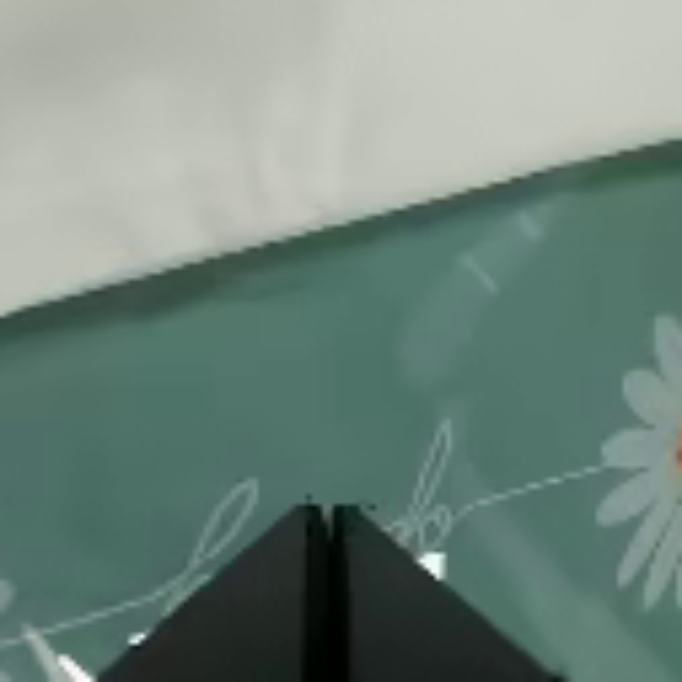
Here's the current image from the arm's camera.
(1) Of the surface at x=636, y=679 and the surface at x=255, y=174, which is a longer way from the camera?
Solution: The surface at x=636, y=679
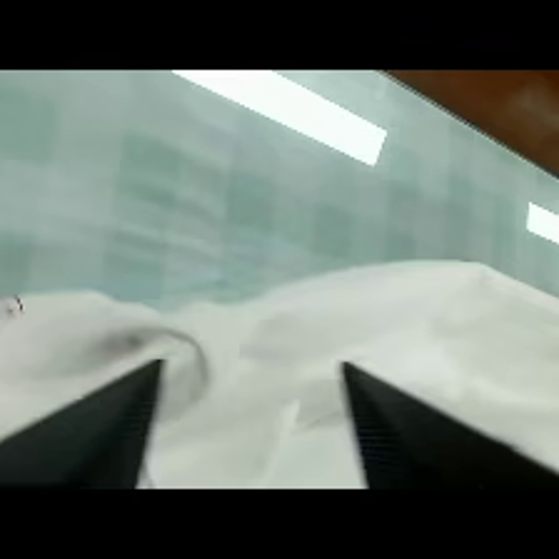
(2) Of the surface at x=303, y=300 and the surface at x=180, y=440, which is a longer way from the camera?
Solution: The surface at x=303, y=300
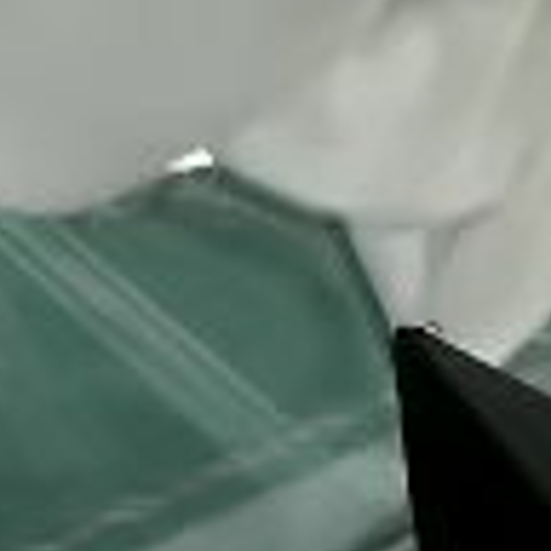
(3) Of the surface at x=31, y=525 and the surface at x=352, y=393, which is a longer way from the camera?
Solution: The surface at x=352, y=393
